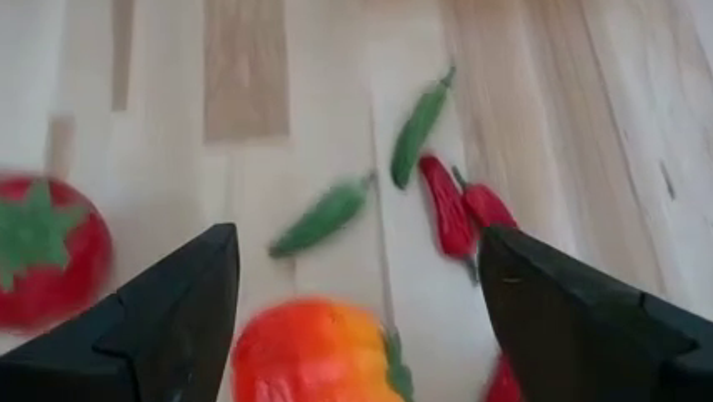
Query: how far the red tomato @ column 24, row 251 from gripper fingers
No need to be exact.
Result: 16 cm
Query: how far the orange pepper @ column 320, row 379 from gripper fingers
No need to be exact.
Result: 9 cm
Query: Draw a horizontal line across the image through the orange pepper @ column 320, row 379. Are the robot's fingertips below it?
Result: no
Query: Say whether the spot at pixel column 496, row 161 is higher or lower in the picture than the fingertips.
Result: higher
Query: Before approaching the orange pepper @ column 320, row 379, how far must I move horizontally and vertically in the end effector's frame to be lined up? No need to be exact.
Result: left 1 cm, down 7 cm
